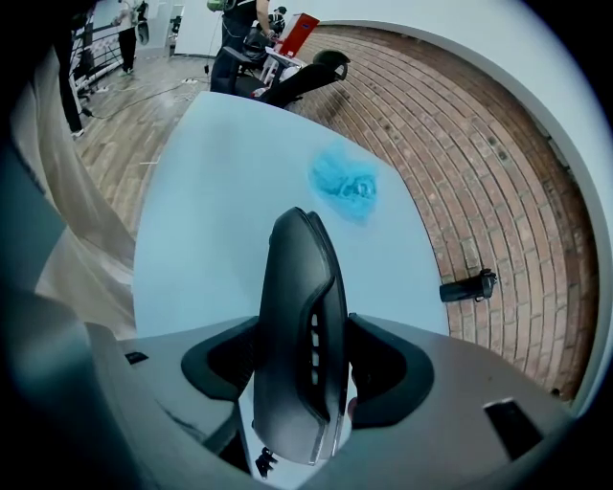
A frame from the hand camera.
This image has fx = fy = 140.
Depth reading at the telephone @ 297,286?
3.8 inches.

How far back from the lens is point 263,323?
3.7 inches.

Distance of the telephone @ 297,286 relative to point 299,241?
1.2 inches.

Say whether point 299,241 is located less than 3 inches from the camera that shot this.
No.

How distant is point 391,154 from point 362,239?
26.9 inches.

